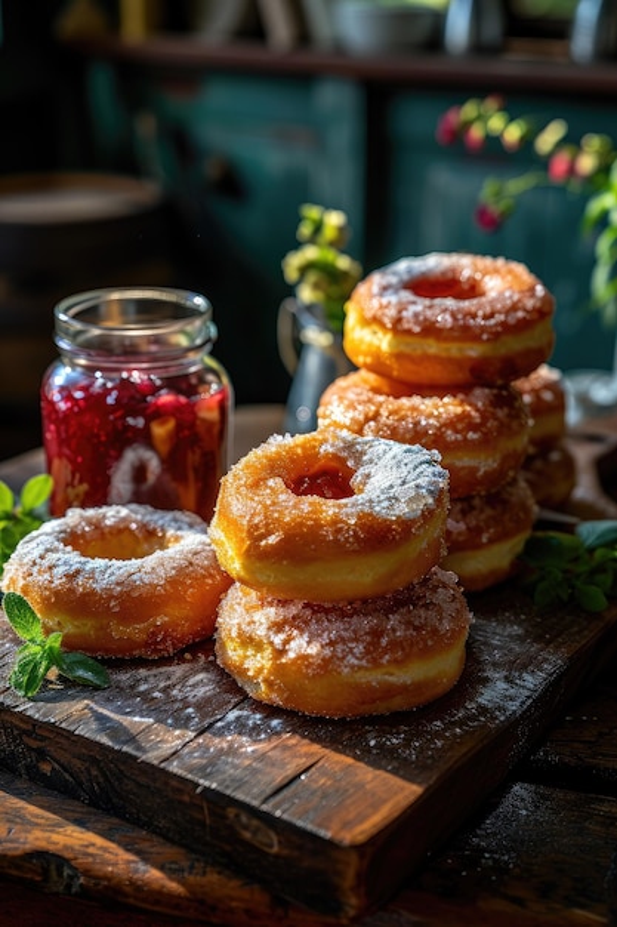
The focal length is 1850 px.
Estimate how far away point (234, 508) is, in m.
0.687
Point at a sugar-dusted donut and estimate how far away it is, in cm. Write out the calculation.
Position in the image: (346, 647)
Edge pixels: (216, 653), (465, 641)
Size in pixels = √((465 − 216)² + (653 − 641)²) = 249 px
Actual size ≈ 9.3 cm
Depth = focal length × actual size / size in pixels = 1850 × 9.3 / 249 = 69.1 cm
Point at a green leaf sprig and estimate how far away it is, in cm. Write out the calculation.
Position in the image: (323, 262)
Edge pixels: (317, 205), (333, 330)
Size in pixels = √((333 − 317)² + (330 − 205)²) = 126 px
Actual size ≈ 6.6 cm
Depth = focal length × actual size / size in pixels = 1850 × 6.6 / 126 = 96.9 cm
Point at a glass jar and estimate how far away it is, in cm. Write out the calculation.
Position in the image: (136, 403)
Edge pixels: (130, 288), (139, 501)
Size in pixels = √((139 − 130)² + (501 − 288)²) = 213 px
Actual size ≈ 9.4 cm
Depth = focal length × actual size / size in pixels = 1850 × 9.4 / 213 = 81.6 cm
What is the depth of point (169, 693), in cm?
70.5
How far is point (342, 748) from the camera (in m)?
0.674
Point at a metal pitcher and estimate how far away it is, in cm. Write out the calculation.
Position in the image: (308, 362)
Edge pixels: (307, 307), (308, 431)
Size in pixels = √((308 − 307)² + (431 − 307)²) = 124 px
Actual size ≈ 6.6 cm
Depth = focal length × actual size / size in pixels = 1850 × 6.6 / 124 = 98.5 cm
